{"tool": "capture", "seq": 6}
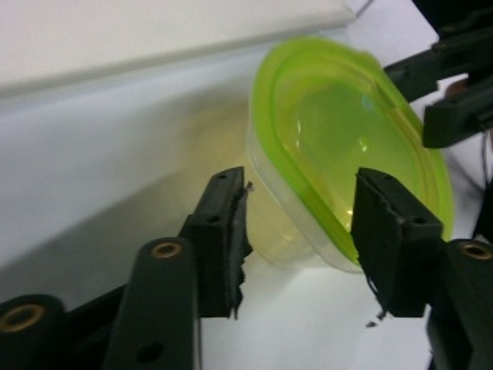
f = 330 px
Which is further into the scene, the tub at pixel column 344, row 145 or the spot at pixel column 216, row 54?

the spot at pixel column 216, row 54

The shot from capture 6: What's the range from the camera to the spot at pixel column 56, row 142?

13.3 centimeters

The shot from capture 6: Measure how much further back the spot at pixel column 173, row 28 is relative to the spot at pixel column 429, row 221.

10.0 centimeters

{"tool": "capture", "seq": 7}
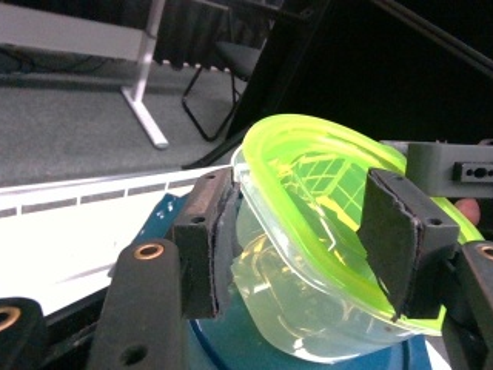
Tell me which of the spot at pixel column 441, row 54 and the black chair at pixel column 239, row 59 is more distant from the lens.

the black chair at pixel column 239, row 59

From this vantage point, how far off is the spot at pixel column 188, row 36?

220.2 centimeters

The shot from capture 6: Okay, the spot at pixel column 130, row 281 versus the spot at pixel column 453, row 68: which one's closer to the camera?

the spot at pixel column 130, row 281

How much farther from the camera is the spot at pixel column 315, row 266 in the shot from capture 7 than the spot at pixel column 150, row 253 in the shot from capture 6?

2.1 centimeters

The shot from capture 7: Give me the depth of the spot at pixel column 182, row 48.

225.3 centimeters

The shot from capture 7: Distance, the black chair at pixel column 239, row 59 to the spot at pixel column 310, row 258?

173.0 centimeters

